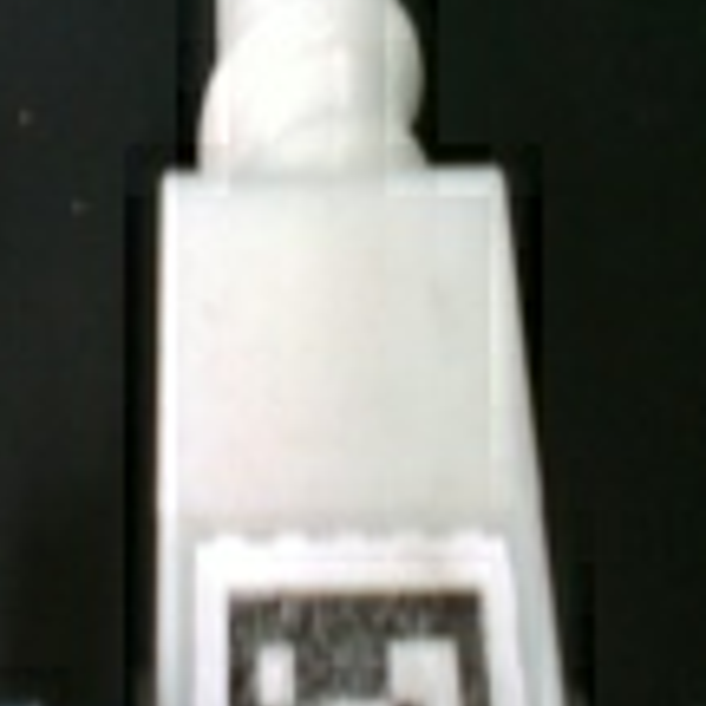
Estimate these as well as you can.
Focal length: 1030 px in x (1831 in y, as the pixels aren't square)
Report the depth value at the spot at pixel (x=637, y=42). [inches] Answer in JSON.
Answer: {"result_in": 5.2}
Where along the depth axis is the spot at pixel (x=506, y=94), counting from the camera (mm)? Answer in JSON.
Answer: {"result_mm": 128}
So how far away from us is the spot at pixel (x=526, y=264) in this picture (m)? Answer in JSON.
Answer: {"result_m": 0.120}
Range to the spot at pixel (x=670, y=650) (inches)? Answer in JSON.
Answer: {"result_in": 4.3}
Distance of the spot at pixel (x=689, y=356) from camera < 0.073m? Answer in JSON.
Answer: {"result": false}
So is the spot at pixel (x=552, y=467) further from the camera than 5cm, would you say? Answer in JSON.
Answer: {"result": true}
